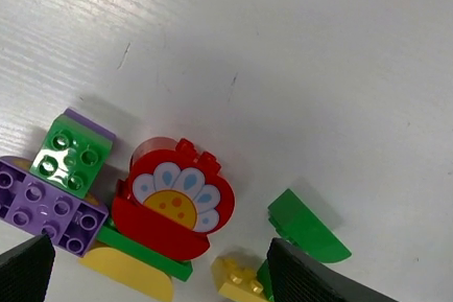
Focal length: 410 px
<question>If the wrist rolled 180 degrees so the camera is upside down, would the green lego seen at (293, 221) show up to the left or right of the purple brick seen at (20, 198)?</question>
<answer>left</answer>
<question>Sweeping the green lego seen at (293, 221) closer to the purple brick seen at (20, 198): fingers go on which side of the green lego seen at (293, 221), left or right, in the camera view?</question>
<answer>right</answer>
